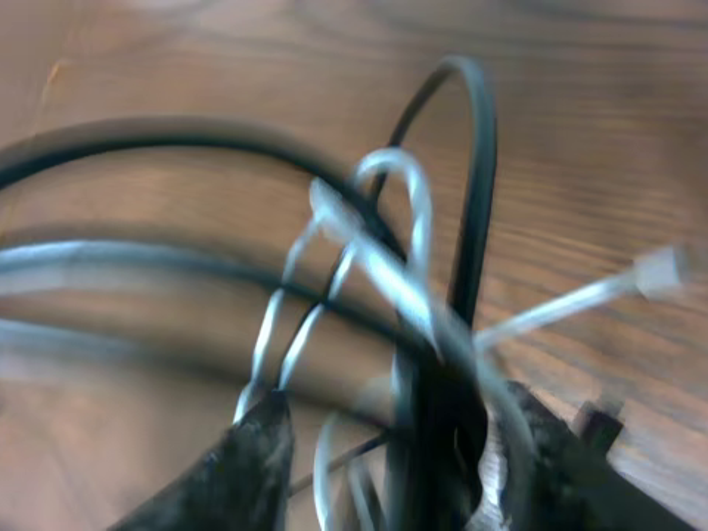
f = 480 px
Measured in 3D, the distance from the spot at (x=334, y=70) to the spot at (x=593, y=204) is 23.2 centimetres.
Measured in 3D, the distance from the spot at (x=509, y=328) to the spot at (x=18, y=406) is 63.8 centimetres.
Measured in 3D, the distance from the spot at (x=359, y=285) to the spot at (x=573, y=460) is 26.1 centimetres.
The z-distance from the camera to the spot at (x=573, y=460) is 6.4 centimetres.
